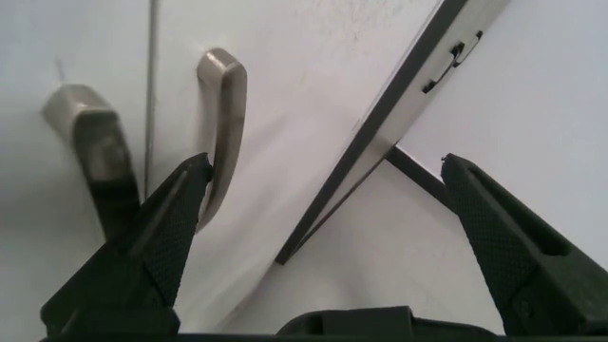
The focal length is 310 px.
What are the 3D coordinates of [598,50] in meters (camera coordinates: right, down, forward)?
(0.922, -0.384, 0.944)

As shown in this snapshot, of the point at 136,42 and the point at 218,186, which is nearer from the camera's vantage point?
the point at 136,42

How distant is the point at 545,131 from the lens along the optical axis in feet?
3.799

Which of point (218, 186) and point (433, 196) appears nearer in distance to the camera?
point (218, 186)

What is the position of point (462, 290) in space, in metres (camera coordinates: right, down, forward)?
(0.561, 0.402, 1.065)

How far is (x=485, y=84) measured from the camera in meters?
1.186

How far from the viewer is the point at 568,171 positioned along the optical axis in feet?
3.859

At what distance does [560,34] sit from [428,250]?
858mm

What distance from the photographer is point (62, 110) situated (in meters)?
0.095

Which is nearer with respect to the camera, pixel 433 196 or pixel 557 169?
pixel 557 169

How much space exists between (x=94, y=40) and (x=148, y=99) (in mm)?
32

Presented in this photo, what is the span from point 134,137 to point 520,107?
139.8cm

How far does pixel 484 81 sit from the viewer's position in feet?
3.894

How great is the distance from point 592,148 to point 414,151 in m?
0.626

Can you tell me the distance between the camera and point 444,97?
4.201 feet

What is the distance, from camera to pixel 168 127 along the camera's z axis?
5.73 inches

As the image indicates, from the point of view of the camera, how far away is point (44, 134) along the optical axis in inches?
3.90
